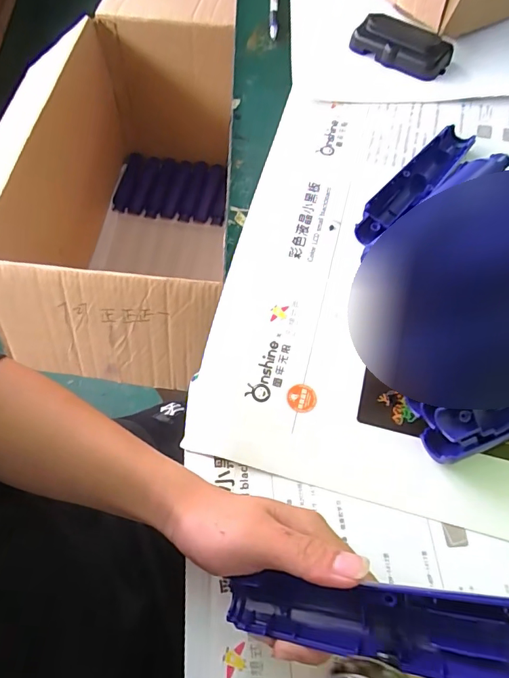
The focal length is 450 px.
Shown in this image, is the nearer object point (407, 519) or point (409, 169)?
point (407, 519)

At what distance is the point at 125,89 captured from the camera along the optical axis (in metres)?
0.927

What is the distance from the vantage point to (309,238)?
41.5 centimetres

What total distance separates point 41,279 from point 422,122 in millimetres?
477

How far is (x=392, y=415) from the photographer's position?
342 mm

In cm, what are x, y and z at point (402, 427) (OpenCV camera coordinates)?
(10.8, 6.5, 33.7)

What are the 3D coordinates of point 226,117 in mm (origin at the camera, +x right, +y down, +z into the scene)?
(-61, -455, 941)

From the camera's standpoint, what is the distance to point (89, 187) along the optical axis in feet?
3.553

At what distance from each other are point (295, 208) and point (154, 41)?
0.646 meters

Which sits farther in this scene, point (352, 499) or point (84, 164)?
point (84, 164)

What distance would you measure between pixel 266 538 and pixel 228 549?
21 mm

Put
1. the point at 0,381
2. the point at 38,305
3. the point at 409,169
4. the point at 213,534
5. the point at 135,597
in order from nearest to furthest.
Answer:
1. the point at 213,534
2. the point at 0,381
3. the point at 135,597
4. the point at 409,169
5. the point at 38,305

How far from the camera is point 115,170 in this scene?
3.483 feet

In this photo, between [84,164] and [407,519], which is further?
[84,164]

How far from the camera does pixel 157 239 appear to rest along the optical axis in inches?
39.97

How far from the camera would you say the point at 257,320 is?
14.61 inches

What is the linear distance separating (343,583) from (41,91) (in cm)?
107.2

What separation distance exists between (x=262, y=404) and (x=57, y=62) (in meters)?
0.897

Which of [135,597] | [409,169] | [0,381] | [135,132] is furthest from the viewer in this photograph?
[135,132]

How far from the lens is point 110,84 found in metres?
0.923

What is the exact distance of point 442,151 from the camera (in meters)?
0.466

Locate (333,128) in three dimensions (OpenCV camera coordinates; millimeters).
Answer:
(81, -217, 481)

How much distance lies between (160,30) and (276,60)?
1.397ft
